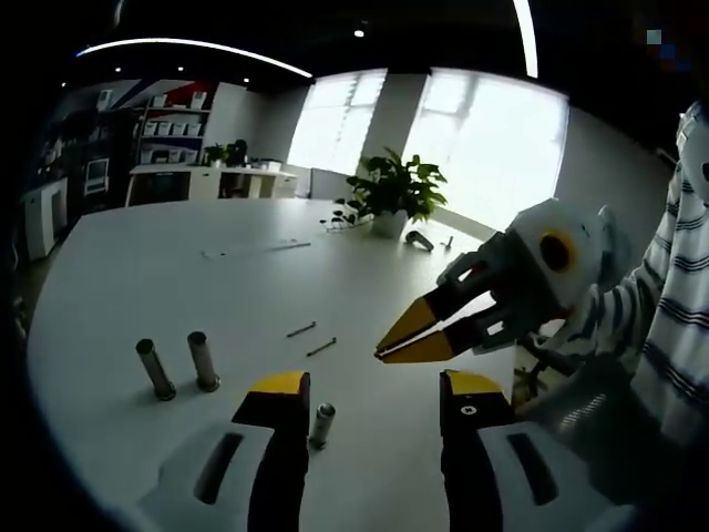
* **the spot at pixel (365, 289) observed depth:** 47.7 cm
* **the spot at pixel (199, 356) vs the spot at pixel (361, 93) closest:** the spot at pixel (199, 356)
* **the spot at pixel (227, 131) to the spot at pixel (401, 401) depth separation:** 347.1 cm
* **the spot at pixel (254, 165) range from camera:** 318.0 cm
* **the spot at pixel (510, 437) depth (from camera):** 5.3 cm
